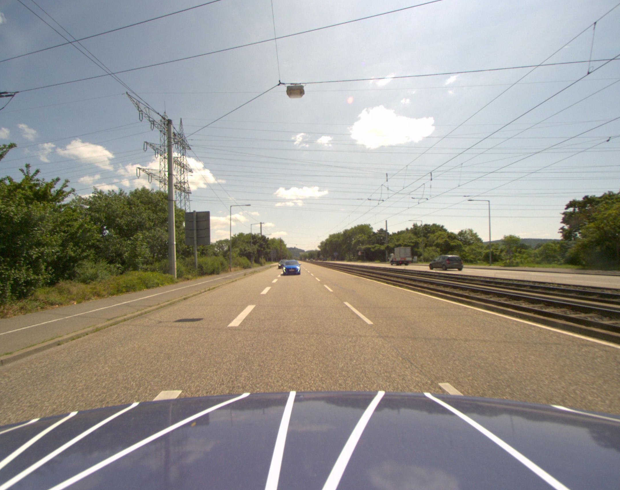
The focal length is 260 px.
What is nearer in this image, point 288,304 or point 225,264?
point 288,304

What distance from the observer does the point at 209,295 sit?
12942 millimetres

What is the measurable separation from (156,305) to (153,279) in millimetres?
5682

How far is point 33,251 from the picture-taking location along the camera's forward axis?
774 centimetres

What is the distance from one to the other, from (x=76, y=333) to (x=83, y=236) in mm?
11706

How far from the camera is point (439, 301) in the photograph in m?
9.12

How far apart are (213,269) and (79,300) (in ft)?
53.4

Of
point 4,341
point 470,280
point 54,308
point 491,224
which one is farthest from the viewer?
point 491,224

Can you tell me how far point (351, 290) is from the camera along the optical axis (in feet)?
42.2

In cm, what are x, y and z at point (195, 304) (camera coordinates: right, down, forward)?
(-462, 241, 1012)

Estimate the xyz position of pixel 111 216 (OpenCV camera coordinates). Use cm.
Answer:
(-1776, -253, 2235)

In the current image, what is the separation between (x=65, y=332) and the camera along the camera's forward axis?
575 cm

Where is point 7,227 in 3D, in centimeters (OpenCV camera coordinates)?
(-865, -49, 695)

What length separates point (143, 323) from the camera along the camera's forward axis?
23.5 ft

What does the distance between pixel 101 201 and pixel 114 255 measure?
6071mm

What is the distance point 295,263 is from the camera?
28.9 meters

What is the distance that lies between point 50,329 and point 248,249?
146ft

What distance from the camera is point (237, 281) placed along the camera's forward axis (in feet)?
67.6

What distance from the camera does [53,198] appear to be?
12964 millimetres

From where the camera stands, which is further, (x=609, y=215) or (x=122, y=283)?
(x=609, y=215)

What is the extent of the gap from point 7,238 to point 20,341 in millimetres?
3798

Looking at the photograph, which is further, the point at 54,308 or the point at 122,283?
the point at 122,283

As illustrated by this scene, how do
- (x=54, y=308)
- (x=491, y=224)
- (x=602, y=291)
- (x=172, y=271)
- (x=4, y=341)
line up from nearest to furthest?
(x=4, y=341) < (x=54, y=308) < (x=602, y=291) < (x=172, y=271) < (x=491, y=224)
